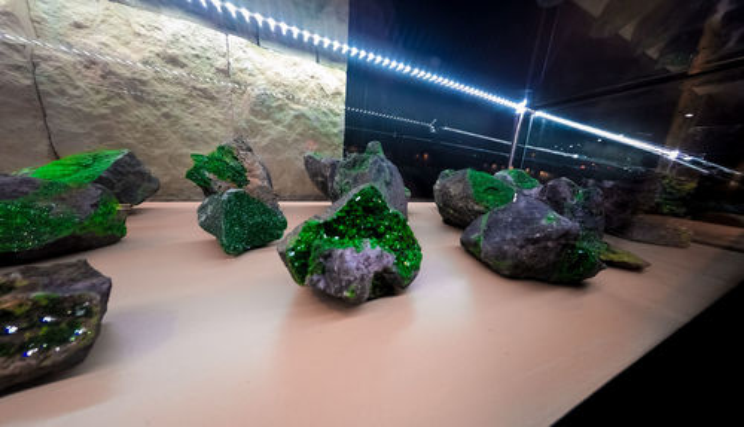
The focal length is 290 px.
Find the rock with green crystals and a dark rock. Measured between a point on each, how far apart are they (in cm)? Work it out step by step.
Rock with green crystals: pixel (354, 249), depth ~ 19.3 cm
Dark rock: pixel (531, 243), depth ~ 24.0 cm
Difference in the image plane ~ 14.5 cm
Depth difference = 24.0 - 19.3 = 4.7 cm
Distance = sqrt(difference in the image plane**2 + depth difference**2) = sqrt(14.5**2 + 4.7**2) = 15.2 cm
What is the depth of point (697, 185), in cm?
30.3
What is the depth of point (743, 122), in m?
0.272
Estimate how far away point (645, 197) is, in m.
0.347
